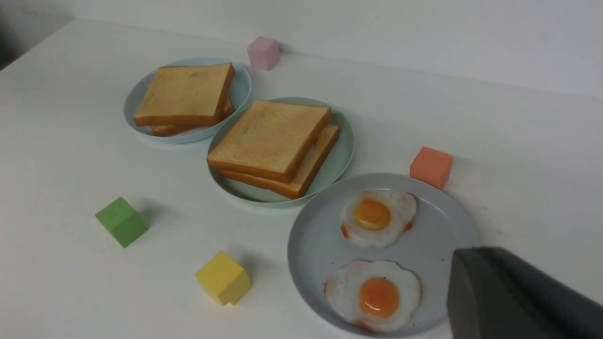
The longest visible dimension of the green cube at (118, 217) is 4.8 cm.
